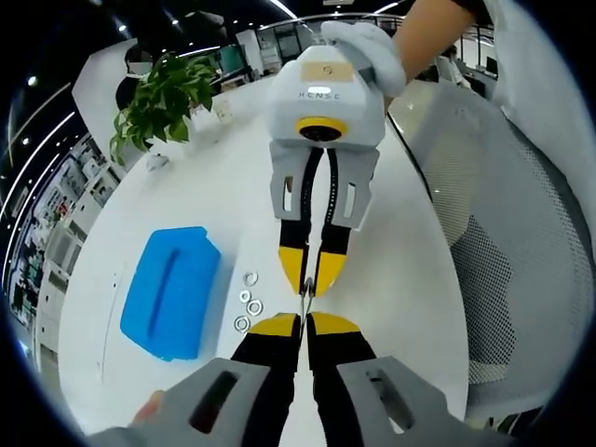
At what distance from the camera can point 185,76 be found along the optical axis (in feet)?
1.146

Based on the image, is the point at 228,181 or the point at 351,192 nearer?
the point at 351,192

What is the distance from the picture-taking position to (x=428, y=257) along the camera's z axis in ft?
0.612

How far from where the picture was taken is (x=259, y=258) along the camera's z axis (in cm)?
23.9

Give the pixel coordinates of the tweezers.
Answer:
(305, 294)

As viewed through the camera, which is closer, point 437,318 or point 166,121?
point 437,318

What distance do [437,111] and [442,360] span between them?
339 millimetres

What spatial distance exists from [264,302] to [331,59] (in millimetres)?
220

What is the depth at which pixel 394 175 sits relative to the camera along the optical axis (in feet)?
0.908

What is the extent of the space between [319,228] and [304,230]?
9.5cm

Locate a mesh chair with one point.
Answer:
(521,233)

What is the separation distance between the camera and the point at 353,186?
0.469ft

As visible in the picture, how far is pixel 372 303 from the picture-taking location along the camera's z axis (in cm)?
17.6

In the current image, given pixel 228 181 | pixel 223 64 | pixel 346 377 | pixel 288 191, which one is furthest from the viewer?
pixel 223 64

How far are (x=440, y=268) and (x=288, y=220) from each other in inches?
6.88

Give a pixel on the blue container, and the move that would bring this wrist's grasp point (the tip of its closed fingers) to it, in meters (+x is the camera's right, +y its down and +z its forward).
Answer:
[171, 288], offset (-0.194, 0.036, 0.116)

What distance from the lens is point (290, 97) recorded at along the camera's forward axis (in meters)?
0.077

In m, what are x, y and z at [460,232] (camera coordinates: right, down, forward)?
(0.213, 0.011, 0.198)

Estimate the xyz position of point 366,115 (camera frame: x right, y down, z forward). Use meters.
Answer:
(0.031, -0.052, 0.080)

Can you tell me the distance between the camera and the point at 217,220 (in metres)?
0.301
